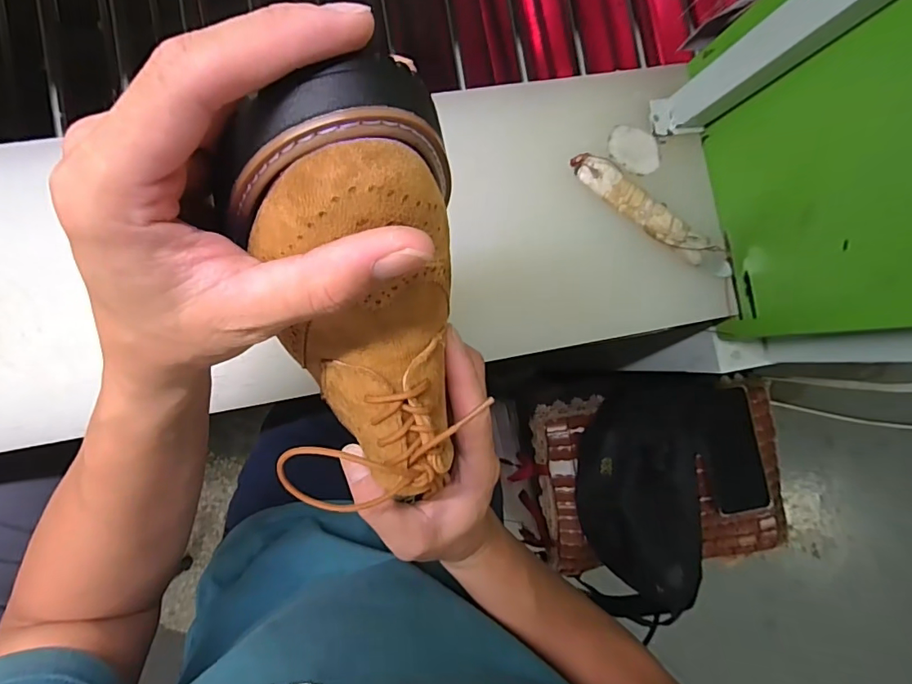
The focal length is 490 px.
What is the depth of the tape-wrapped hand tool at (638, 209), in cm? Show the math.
Edges: (574, 156), (705, 257)
Real size across the view ≈ 14.6 cm
Size in pixels = √((705 - 574)² + (257 - 156)²) = 165 px
Distance = focal length × real size / size in pixels = 490 × 14.6 / 165 = 43.4 cm
